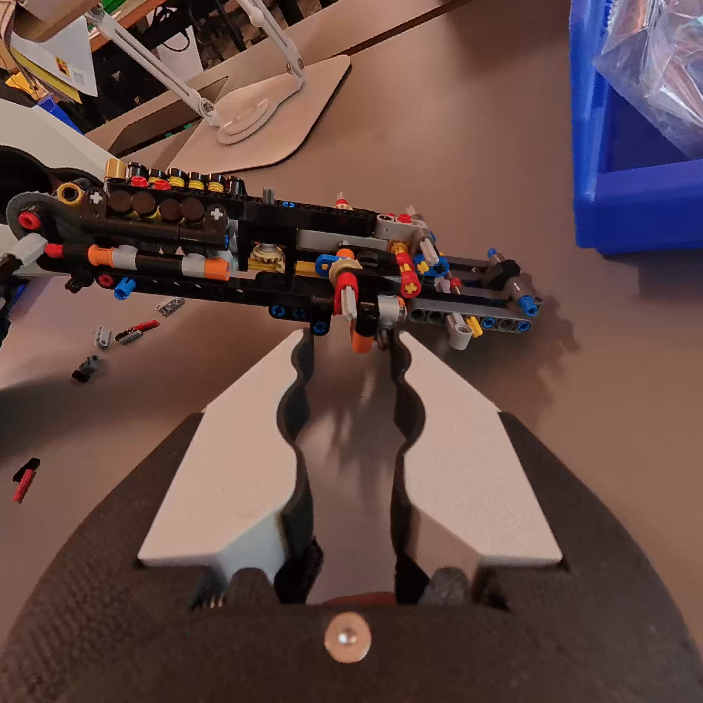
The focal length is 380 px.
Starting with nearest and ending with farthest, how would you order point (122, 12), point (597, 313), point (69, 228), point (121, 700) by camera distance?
point (121, 700) → point (69, 228) → point (597, 313) → point (122, 12)

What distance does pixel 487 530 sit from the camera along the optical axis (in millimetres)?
65

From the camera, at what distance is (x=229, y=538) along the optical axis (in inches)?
2.49

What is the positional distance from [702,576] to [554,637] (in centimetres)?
11.4

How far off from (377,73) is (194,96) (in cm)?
23.5

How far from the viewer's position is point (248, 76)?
0.556 m

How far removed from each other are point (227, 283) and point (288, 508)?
10.1 cm

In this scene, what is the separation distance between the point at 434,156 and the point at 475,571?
289mm

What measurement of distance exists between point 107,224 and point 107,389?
8.82 inches

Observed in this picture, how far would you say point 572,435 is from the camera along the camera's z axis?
154mm

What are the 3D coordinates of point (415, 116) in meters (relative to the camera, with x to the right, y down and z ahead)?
(0.052, -0.189, 0.323)

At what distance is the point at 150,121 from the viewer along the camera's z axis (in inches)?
25.97

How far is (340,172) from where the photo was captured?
0.329 m

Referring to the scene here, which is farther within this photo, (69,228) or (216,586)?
(69,228)

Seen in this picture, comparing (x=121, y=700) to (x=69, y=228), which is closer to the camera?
(x=121, y=700)

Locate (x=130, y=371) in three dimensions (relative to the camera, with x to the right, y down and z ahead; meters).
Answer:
(-0.181, 0.017, 0.314)

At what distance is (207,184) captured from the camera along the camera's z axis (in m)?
0.156

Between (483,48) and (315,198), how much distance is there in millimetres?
184

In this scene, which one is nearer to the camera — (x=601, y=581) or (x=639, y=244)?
(x=601, y=581)

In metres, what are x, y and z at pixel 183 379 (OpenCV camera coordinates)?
(-0.123, 0.022, 0.280)

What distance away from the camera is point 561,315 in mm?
182

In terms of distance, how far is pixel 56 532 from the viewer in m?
0.254

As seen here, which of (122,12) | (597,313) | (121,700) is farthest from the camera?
(122,12)
